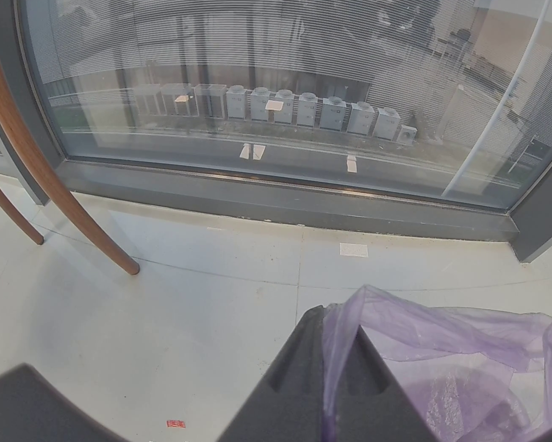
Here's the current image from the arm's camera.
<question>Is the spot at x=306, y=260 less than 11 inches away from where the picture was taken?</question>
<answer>no</answer>
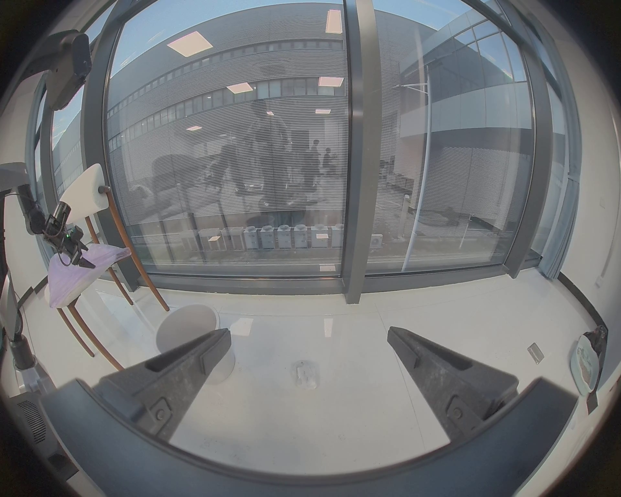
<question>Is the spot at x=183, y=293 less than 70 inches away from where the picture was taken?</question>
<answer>yes</answer>
